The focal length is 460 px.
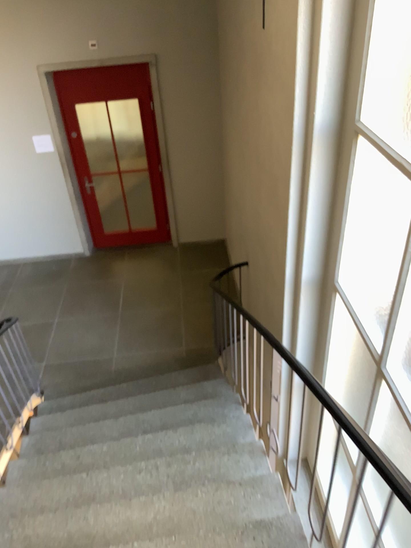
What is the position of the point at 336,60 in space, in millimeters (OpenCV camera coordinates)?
(571, -904, 1995)

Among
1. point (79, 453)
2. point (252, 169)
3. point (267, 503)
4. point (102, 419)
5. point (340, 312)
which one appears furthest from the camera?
point (252, 169)

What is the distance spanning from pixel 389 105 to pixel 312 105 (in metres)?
0.34

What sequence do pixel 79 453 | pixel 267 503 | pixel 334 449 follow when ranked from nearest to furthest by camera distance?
pixel 334 449 < pixel 267 503 < pixel 79 453

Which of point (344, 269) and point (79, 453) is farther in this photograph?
point (79, 453)

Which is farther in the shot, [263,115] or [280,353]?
[263,115]

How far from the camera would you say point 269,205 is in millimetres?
2850

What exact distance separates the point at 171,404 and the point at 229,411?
19.2 inches

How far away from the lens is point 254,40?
3.03 meters

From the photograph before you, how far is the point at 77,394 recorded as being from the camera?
402cm

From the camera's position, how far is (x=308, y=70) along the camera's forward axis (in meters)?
2.07

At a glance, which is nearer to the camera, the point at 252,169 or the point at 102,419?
the point at 102,419

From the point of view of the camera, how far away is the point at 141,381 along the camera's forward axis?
413 cm

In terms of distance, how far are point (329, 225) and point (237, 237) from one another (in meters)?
2.40

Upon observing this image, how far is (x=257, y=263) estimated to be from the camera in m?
3.94

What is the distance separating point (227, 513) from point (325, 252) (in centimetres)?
143

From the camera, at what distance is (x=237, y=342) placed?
3.34 metres

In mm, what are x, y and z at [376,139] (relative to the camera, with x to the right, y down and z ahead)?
(703, -527, 1877)

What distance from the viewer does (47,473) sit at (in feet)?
9.14

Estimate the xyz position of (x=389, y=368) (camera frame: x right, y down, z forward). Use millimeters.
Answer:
(776, 420, 1928)

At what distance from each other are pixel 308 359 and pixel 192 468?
1.04 metres

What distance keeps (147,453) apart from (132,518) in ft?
1.90

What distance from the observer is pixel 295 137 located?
235 cm
